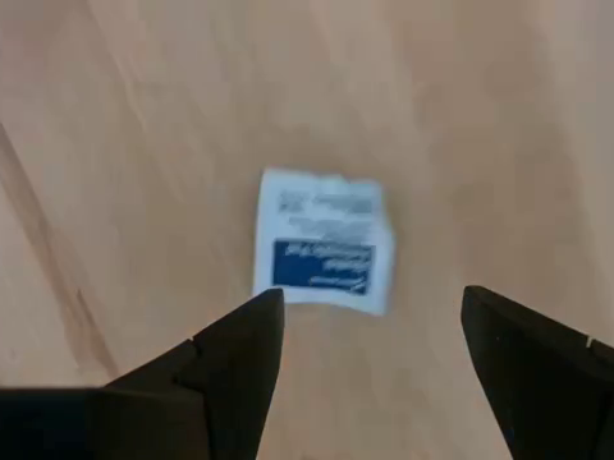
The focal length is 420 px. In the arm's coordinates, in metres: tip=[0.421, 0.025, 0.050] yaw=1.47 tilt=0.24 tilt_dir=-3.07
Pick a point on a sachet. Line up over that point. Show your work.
Sachet: at (321, 243)
Going straight down, the gripper lands at: (364, 267)
Error right in the picture: about -0.016 m
Error up in the picture: about 0.008 m
Picture right, in the arm's axes = (cos(yaw), sin(yaw)) = (cos(1.47), sin(1.47)) = (0.101, 0.995)
Picture up, in the arm's axes = (-sin(yaw), cos(yaw)) = (-0.995, 0.101)
Move = error right * picture right + error up * picture up = -0.016 * (0.101, 0.995) + 0.008 * (-0.995, 0.101) = (-0.010, -0.015) m
New position = tip + move = (0.421, 0.025) + (-0.010, -0.015) = (0.411, 0.010) m
Distance to move = sqrt((-0.010)^2 + (-0.015)^2) = 0.018 m
Already lined up (within 0.02 m)? 0.018 < 0.02, so yes
